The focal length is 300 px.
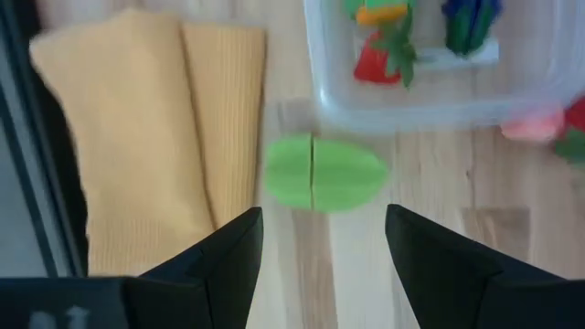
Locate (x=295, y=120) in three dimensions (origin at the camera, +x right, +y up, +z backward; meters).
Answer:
(0.000, 0.034, -0.212)

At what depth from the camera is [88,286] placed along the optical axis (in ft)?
0.11

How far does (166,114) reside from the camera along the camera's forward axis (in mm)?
197

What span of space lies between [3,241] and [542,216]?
463 millimetres

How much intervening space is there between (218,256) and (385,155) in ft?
0.52

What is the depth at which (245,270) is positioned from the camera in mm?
82

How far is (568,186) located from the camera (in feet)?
0.59

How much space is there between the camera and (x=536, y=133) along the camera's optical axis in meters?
0.16

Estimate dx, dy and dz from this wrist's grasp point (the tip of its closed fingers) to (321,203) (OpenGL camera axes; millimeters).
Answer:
(6, -4, -81)

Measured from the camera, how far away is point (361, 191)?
0.619 feet

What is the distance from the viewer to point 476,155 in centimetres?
18.9

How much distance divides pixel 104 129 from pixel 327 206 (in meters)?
0.17

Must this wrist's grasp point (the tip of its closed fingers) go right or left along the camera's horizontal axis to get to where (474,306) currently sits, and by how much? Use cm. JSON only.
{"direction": "right", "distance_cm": 2.7}

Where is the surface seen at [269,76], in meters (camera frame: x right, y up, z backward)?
(-0.019, 0.065, -0.210)

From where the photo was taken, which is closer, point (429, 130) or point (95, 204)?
point (429, 130)

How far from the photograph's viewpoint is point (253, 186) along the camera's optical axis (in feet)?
0.74

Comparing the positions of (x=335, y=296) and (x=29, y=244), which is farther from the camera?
(x=29, y=244)

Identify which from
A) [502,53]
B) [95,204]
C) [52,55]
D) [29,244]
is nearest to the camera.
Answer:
[502,53]

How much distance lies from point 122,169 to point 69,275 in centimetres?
13.5

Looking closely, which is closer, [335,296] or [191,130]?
[191,130]

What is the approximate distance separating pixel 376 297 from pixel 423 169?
0.10 metres

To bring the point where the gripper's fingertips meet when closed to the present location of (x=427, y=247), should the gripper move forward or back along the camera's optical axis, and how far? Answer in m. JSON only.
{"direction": "back", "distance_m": 0.032}

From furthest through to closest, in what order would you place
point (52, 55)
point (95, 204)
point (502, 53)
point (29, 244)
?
point (29, 244), point (95, 204), point (52, 55), point (502, 53)

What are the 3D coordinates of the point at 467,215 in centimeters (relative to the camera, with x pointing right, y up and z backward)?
(11.6, -3.2, -19.8)

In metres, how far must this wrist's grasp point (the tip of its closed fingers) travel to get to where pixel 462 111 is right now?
0.09

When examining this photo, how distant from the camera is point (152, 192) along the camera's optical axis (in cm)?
21.6

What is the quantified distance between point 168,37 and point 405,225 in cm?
18.4
